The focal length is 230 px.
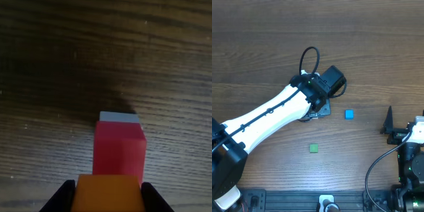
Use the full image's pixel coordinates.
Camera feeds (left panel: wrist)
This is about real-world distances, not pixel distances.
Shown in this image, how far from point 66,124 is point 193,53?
0.324ft

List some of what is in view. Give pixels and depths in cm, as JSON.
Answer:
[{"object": "red cube", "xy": [121, 149], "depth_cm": 11.7}]

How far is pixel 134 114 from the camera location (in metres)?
0.164

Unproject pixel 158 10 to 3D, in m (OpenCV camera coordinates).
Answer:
(0.033, -0.060, 0.148)

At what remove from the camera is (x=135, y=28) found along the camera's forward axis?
151 mm

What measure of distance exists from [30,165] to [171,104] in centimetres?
11.2

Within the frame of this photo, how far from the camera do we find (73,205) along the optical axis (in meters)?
0.082

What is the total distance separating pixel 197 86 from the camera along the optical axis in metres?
0.160

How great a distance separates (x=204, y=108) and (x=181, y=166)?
47 mm

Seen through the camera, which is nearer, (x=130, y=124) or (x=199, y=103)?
(x=130, y=124)

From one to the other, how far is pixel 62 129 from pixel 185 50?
100 mm

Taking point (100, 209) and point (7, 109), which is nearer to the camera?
point (100, 209)

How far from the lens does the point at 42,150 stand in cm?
17.1

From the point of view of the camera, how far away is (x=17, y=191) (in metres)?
0.180

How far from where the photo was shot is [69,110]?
0.538ft

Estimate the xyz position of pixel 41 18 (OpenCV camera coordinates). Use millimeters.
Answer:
(-41, -56, 149)

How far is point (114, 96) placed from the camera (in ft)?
0.530
